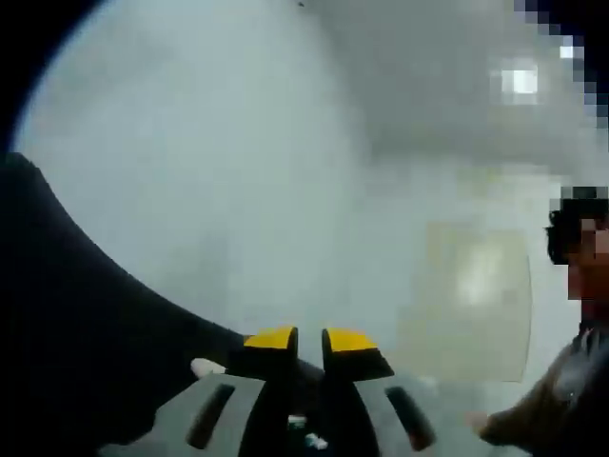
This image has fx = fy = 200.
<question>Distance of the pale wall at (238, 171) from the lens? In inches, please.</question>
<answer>Looks like 24.6 in.</answer>
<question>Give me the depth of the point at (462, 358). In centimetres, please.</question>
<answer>51.0 cm or so.</answer>
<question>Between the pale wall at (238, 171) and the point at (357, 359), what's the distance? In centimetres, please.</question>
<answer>Around 66.7 cm.</answer>
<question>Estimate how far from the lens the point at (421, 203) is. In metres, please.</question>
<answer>1.020 m or so.</answer>
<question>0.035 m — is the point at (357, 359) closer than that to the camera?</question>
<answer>No.</answer>
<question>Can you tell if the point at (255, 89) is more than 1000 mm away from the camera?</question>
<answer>No.</answer>
